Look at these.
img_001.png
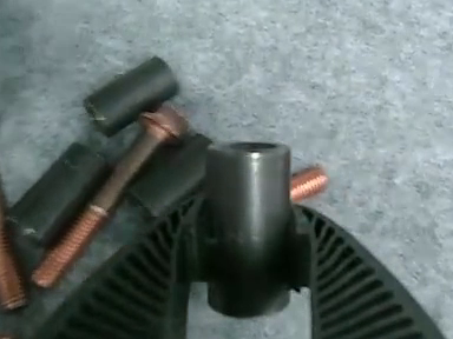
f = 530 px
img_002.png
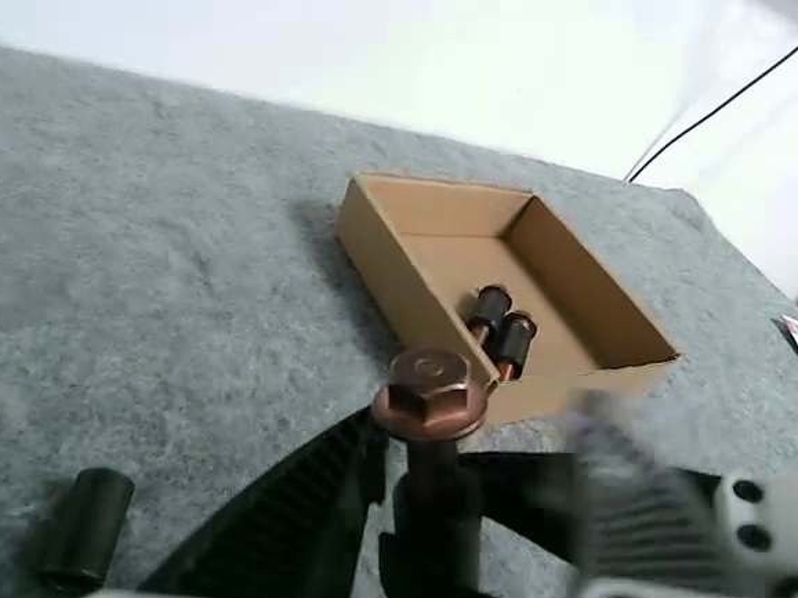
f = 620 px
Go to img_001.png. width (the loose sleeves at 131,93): 1.7 centimetres
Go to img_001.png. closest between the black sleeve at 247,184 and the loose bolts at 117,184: The black sleeve
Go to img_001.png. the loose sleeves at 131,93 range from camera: 19.8 centimetres
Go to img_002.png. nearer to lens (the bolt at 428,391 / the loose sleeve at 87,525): The bolt
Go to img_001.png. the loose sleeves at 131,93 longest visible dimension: 3.4 centimetres
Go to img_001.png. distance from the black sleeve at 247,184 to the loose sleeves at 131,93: 10.1 centimetres
